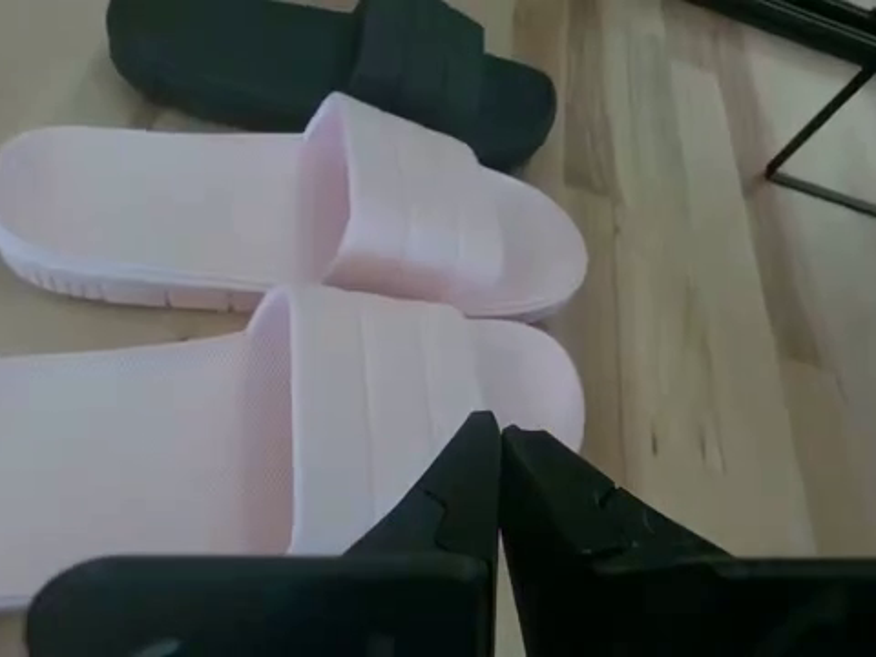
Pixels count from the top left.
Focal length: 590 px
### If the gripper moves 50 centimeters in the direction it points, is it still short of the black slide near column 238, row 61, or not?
nope

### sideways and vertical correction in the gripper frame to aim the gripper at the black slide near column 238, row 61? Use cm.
11.3 centimeters left, 8.0 centimeters up

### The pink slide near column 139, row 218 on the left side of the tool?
yep

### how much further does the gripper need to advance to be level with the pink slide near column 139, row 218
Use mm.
142 millimeters

